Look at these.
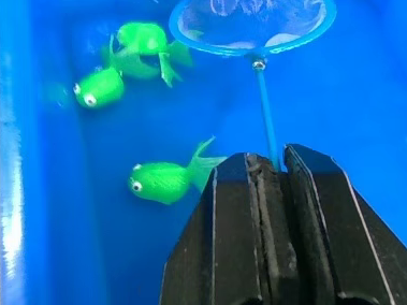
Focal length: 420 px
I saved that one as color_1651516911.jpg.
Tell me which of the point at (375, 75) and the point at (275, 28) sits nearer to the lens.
The point at (275, 28).
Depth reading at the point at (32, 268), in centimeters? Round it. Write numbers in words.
Eleven centimetres.
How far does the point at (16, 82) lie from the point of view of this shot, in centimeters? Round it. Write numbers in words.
Thirteen centimetres.
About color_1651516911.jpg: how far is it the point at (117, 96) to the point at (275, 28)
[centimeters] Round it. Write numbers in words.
Eight centimetres.
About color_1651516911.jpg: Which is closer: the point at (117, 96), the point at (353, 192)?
The point at (353, 192).
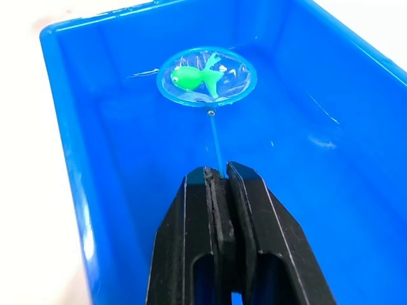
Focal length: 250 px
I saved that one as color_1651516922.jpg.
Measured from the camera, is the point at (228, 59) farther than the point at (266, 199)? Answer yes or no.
Yes.
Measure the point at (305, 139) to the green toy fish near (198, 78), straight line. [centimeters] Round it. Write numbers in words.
Ten centimetres.
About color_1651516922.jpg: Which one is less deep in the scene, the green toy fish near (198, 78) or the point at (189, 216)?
The point at (189, 216).
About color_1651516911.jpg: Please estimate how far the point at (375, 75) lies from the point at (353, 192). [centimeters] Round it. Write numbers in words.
Eighteen centimetres.
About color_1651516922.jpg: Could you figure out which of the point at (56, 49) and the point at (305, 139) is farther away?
The point at (305, 139).
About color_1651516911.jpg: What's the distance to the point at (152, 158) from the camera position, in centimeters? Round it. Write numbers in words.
Nineteen centimetres.
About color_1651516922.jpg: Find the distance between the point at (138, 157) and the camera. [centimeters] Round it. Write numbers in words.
Nineteen centimetres.
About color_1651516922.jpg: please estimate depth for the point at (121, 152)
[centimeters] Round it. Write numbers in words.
Twenty centimetres.
